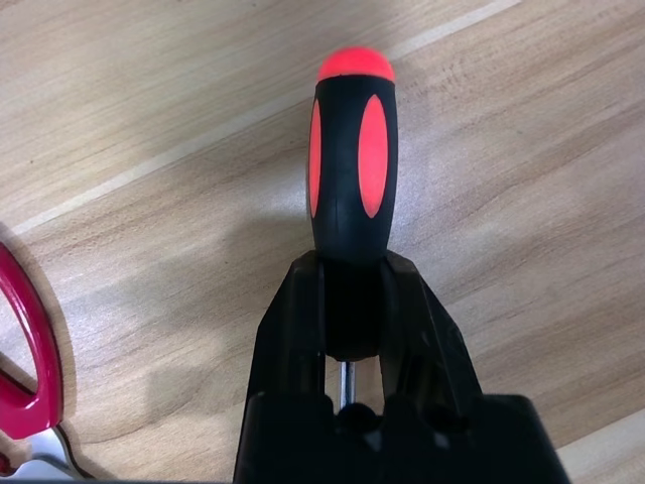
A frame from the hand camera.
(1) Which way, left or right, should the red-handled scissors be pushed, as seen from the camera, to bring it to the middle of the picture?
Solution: right
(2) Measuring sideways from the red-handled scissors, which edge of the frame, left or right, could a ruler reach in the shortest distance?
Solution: left
